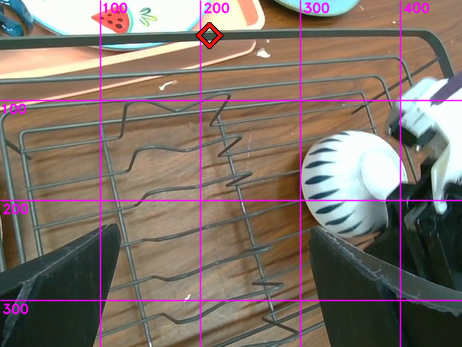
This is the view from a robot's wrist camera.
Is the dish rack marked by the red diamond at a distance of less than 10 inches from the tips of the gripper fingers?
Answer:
Yes.
